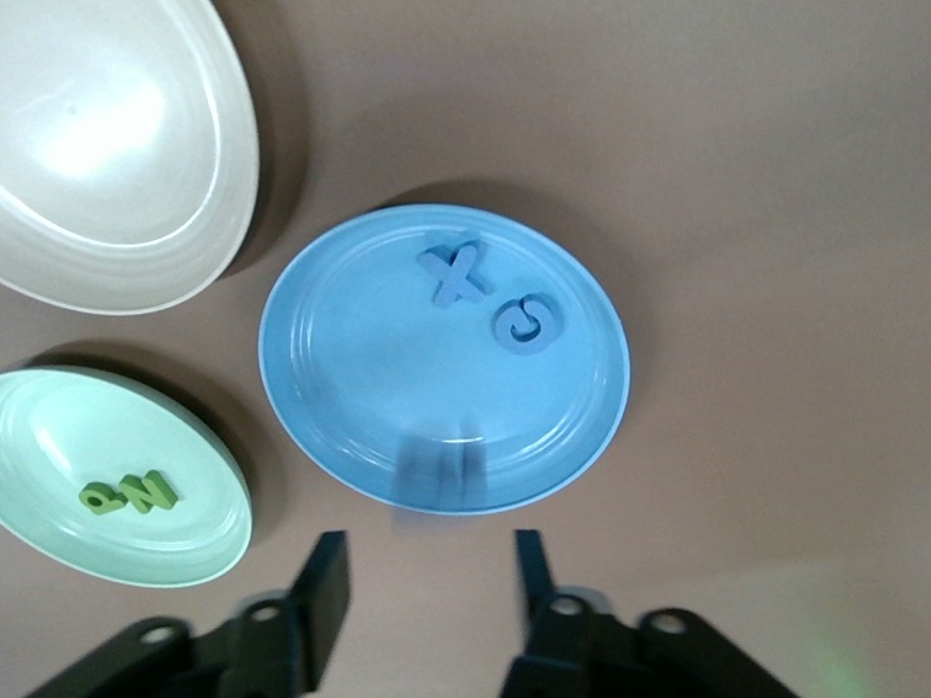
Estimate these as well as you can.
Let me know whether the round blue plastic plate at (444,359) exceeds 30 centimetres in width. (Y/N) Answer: N
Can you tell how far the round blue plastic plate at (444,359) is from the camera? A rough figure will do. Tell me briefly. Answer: The round blue plastic plate at (444,359) lies at roughly 13 inches from the camera.
